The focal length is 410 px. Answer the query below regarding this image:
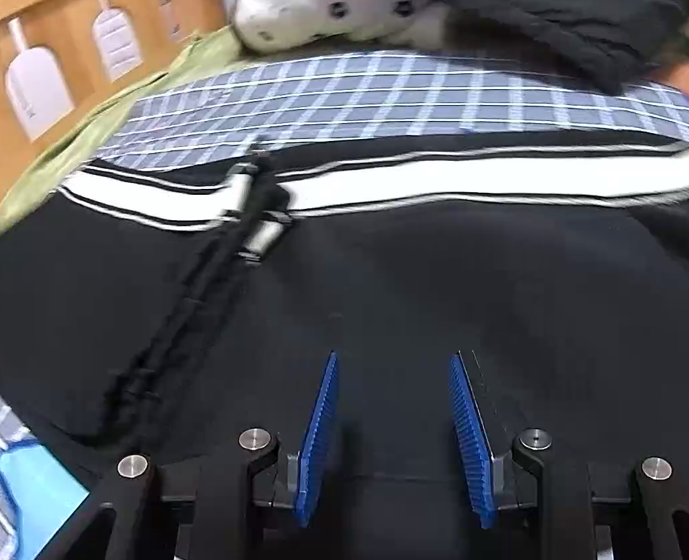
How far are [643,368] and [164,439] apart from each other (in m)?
0.213

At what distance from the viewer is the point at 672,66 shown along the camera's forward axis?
0.321 metres

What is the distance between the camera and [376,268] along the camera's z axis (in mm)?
206

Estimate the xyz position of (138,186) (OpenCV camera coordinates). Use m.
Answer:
(-0.190, -0.082, 0.335)

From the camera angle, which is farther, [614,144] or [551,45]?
[551,45]

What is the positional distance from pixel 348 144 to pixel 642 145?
21.0cm

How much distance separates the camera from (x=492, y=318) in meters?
0.172

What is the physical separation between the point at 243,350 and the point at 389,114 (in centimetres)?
27.0

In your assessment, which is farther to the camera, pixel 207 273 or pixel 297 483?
pixel 207 273

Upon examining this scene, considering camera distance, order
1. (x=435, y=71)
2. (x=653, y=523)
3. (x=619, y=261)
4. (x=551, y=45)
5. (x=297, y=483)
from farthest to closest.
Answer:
(x=435, y=71) → (x=551, y=45) → (x=619, y=261) → (x=297, y=483) → (x=653, y=523)

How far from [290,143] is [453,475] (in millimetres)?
316

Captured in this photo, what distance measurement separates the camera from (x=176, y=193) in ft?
1.004

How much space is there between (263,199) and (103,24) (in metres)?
0.819

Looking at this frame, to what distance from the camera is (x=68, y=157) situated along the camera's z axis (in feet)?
1.849

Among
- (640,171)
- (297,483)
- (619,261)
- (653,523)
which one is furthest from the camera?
(640,171)

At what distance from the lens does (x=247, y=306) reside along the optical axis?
0.217 m

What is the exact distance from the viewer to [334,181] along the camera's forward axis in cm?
27.5

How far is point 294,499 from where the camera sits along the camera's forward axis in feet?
0.231

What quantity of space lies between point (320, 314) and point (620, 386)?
0.463ft

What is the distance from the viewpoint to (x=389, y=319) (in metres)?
0.188

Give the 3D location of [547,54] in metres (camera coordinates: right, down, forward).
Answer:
(0.236, -0.267, 0.388)

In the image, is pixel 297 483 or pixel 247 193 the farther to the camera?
pixel 247 193

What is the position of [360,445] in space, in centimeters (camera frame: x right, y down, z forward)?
(0.5, 6.6, 15.3)
